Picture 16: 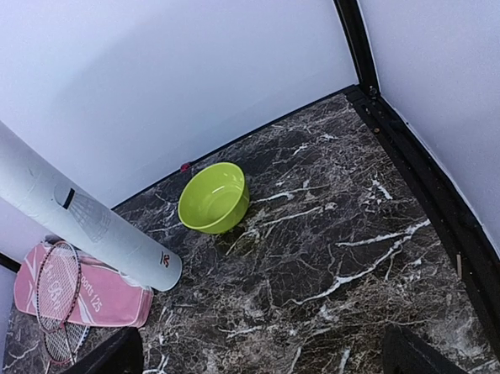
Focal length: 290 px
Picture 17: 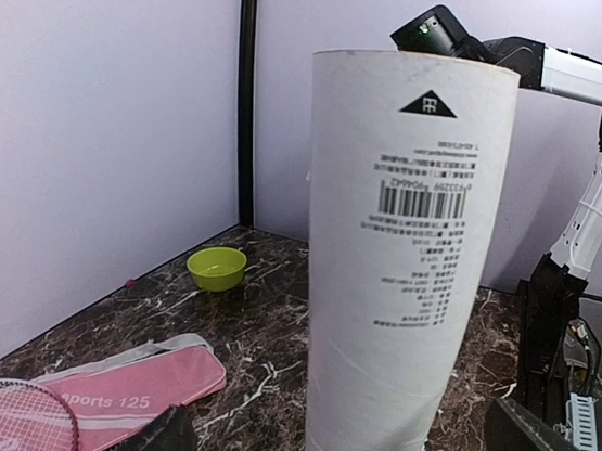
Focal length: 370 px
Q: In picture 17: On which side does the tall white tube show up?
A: right
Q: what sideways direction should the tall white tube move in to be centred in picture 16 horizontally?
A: right
